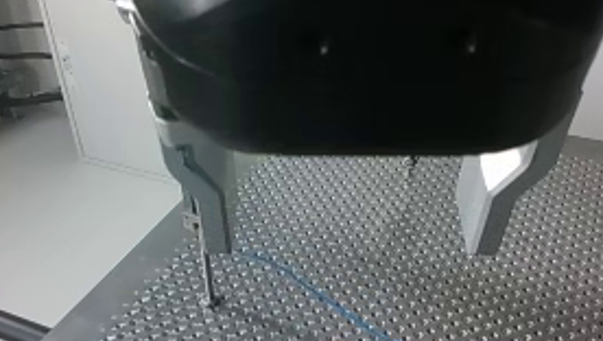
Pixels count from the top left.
Of the two, the spot at pixel (x=53, y=274) and the spot at pixel (x=265, y=335), the farther is the spot at pixel (x=53, y=274).
Measured from the camera, the spot at pixel (x=381, y=294) is 72 cm away.
In the real scene, the spot at pixel (x=265, y=335) and the spot at pixel (x=66, y=151) are separated by 173 cm, point to point.
